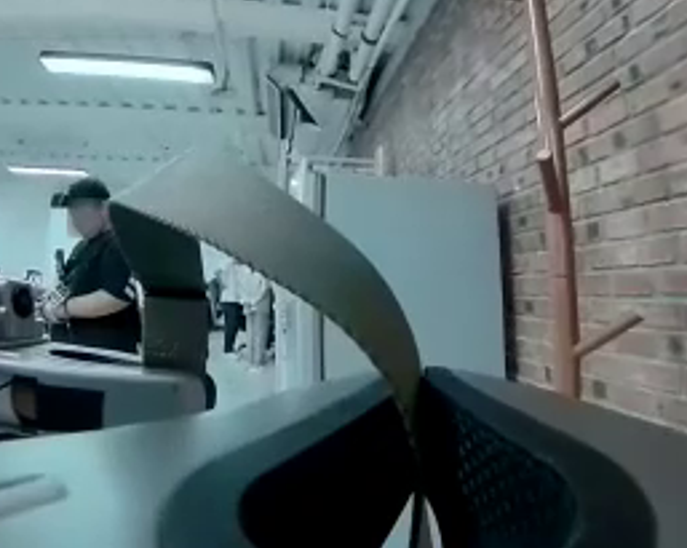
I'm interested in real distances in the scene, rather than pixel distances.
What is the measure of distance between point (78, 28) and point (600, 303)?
3431mm

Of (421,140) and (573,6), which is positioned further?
(421,140)

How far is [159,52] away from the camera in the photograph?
287.1cm

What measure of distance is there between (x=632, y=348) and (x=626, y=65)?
576mm

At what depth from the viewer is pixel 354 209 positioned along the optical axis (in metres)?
0.975

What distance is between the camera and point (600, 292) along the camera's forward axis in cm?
75.1

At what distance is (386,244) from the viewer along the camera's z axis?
98.7 cm

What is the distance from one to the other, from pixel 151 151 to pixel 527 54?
452.6 cm

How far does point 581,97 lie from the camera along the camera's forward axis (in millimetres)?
741

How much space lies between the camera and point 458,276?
102.0 centimetres

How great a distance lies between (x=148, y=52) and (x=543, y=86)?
3414mm

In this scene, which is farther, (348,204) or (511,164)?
(511,164)

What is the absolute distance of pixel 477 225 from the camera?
1.032m

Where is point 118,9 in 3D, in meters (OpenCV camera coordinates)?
(-1.494, -1.547, 2.104)

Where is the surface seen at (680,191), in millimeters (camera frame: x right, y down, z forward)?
(565, -117, 523)

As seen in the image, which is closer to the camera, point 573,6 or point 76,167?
point 573,6

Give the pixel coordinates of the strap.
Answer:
(295,244)

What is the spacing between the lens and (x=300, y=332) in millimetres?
962
